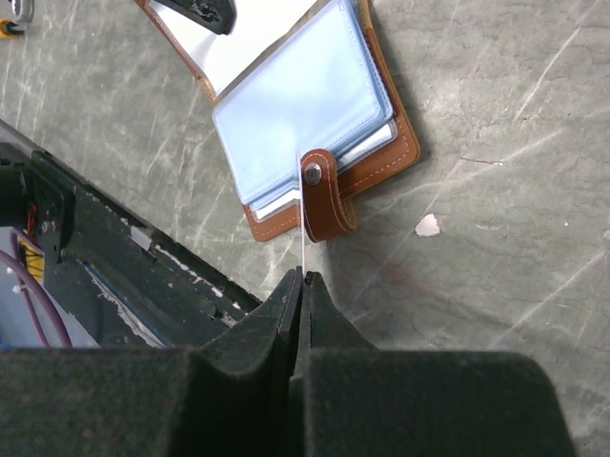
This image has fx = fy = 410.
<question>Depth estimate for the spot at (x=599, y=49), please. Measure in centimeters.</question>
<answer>12.1 centimeters</answer>
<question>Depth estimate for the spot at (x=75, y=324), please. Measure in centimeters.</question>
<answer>39.1 centimeters</answer>
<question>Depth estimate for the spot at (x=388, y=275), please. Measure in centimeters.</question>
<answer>17.5 centimeters</answer>
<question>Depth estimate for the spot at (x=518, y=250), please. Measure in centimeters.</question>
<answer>14.0 centimeters</answer>
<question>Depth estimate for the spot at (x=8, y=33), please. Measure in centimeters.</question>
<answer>44.6 centimeters</answer>
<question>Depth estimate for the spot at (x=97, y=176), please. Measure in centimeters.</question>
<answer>35.0 centimeters</answer>
